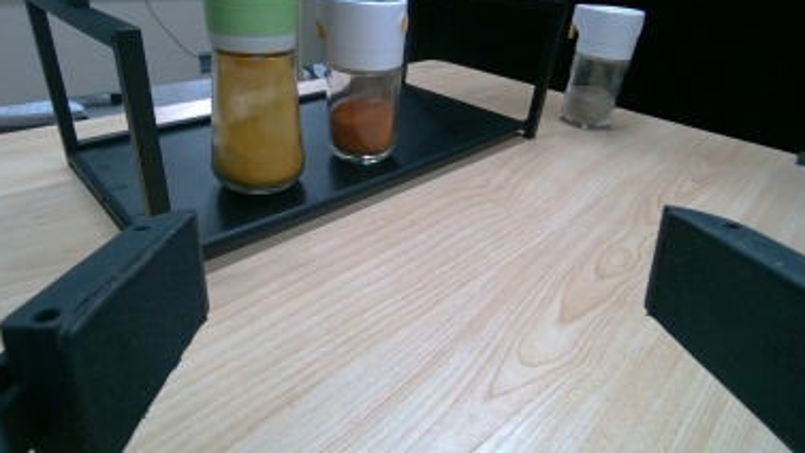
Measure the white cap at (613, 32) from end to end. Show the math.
Real span ≈ 6.8 cm
Endpoints: (574, 28), (637, 36)
Span in the image = √((637 - 574)² + (36 - 28)²) = 64 px
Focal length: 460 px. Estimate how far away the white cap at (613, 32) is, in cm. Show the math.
Distance = focal length · real span / span in the image = 460 · 6.8 / 64 = 48.9 cm
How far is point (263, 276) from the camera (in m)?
0.29
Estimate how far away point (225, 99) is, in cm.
34.0
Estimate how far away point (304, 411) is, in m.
0.20
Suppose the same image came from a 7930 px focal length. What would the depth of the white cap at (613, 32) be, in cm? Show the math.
Distance = focal length · real span / span in the image = 7930 · 6.8 / 64 = 842.6 cm
